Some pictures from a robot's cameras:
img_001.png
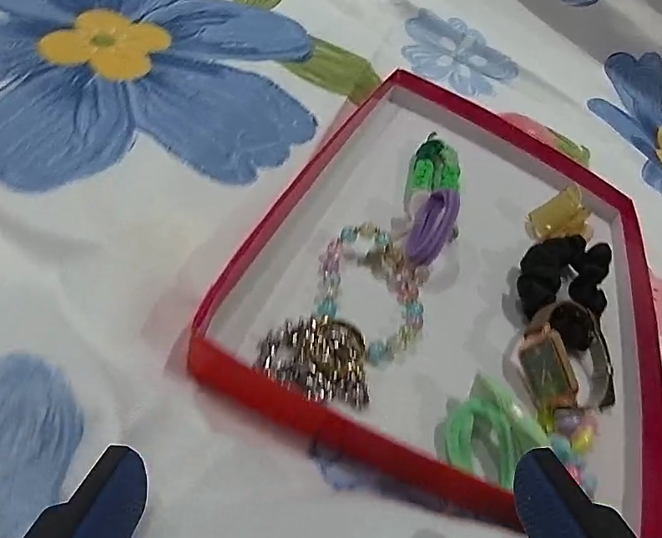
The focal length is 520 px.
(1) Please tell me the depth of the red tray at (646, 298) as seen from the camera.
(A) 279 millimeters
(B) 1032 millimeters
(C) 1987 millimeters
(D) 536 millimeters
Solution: (A)
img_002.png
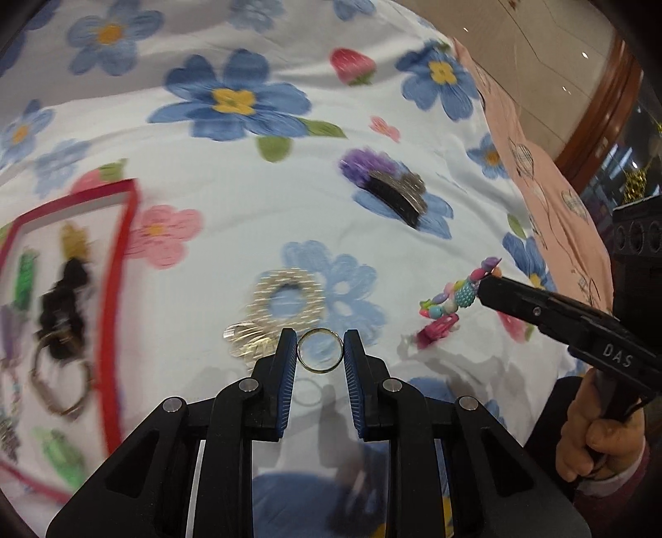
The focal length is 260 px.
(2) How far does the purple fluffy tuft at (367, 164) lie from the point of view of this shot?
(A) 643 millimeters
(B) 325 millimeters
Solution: (B)
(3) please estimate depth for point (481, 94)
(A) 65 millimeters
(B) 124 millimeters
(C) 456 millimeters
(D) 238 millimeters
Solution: (C)
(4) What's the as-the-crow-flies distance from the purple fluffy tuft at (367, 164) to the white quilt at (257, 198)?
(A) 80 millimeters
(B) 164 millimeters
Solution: (B)
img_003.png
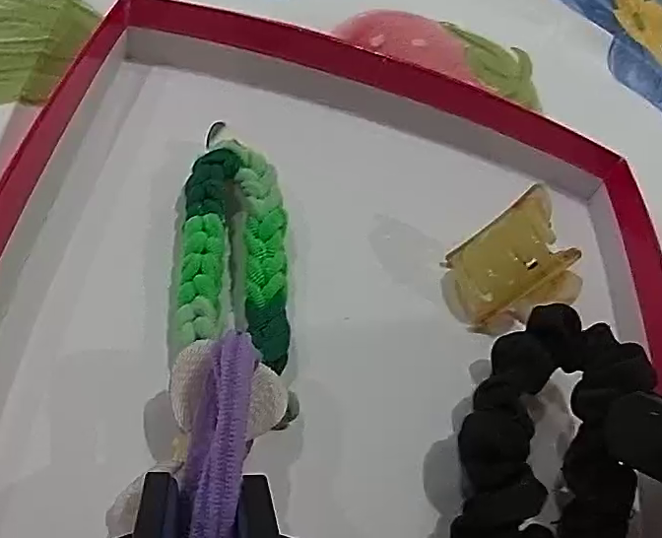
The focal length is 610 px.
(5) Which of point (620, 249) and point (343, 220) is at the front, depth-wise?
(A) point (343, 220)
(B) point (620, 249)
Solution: (A)
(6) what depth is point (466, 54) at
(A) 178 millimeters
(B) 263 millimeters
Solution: (B)
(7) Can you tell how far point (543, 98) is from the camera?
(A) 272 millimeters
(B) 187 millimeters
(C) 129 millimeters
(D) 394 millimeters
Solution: (A)
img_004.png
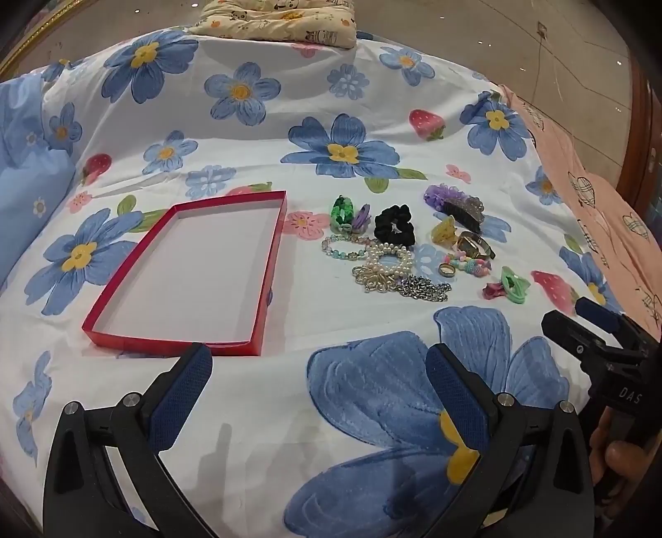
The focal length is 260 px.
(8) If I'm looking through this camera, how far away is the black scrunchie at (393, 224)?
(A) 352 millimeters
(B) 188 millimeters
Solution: (A)
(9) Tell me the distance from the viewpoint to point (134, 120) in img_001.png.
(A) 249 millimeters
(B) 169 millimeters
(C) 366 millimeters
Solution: (A)
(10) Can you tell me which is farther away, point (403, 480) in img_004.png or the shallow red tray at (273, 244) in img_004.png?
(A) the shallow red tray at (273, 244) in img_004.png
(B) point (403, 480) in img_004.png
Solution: (A)
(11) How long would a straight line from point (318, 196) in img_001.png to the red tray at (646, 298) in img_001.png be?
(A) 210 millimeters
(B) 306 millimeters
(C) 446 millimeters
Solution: (A)
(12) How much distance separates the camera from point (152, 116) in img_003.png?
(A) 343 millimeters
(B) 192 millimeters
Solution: (B)
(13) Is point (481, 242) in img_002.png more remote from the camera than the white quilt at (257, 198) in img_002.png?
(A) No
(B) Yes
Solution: (B)
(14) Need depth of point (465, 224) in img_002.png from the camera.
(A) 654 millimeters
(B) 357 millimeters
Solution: (B)
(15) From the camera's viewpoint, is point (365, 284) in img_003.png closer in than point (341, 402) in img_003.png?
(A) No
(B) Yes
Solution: (A)
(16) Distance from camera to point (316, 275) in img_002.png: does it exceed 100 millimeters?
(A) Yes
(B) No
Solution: (A)
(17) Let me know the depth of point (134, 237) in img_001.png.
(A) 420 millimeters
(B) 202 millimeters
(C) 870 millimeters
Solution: (B)
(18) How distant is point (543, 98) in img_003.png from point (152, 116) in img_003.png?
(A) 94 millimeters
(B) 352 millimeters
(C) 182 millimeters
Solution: (C)
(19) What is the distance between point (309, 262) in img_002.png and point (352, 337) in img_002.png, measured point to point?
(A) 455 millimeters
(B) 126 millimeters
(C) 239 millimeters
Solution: (B)
